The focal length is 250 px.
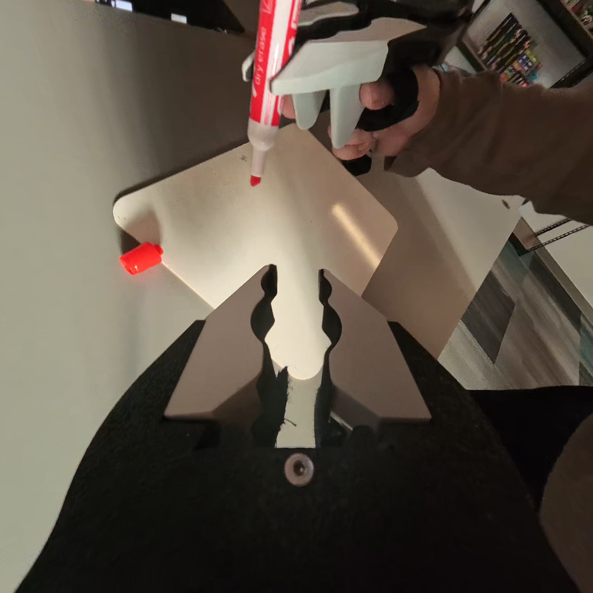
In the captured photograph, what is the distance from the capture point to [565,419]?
0.233 metres

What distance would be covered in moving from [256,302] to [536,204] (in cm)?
31.4

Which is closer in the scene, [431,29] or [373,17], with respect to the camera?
[431,29]

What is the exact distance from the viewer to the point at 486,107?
0.199m

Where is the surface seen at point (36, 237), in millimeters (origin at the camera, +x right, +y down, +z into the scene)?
(-181, -41, 174)

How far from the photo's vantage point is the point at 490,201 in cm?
70.4

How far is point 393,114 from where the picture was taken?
16.1cm

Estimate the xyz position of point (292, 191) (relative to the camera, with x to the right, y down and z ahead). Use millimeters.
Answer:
(-5, -135, 320)

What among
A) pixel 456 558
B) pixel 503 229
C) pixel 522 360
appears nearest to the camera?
pixel 456 558

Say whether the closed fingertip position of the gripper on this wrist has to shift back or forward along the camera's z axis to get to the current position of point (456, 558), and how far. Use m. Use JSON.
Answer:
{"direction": "back", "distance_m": 0.113}

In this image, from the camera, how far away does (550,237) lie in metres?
3.014

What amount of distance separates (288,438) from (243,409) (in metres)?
0.157

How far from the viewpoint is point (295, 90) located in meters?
0.126

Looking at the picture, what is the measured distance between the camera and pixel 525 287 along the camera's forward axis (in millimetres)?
2545

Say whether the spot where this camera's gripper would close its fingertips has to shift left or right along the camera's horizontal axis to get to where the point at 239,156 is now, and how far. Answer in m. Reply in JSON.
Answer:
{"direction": "left", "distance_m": 0.068}

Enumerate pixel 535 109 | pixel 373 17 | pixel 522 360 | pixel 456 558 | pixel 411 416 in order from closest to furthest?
1. pixel 456 558
2. pixel 411 416
3. pixel 373 17
4. pixel 535 109
5. pixel 522 360

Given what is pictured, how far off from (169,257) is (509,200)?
1.032 m

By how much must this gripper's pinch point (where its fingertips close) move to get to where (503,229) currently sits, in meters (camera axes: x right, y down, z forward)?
(0.549, -0.161, 0.507)

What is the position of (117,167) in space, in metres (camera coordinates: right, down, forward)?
(-0.160, -0.115, 0.222)

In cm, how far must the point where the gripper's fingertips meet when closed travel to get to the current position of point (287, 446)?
14.1

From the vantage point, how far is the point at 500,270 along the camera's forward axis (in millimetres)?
2404

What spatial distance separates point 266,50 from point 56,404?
0.727ft

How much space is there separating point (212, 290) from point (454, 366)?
171.7cm

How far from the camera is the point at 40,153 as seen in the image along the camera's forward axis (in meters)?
0.197

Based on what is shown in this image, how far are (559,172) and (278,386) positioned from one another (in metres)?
0.302

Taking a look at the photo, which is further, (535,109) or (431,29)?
(535,109)

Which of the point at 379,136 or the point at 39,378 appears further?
the point at 379,136
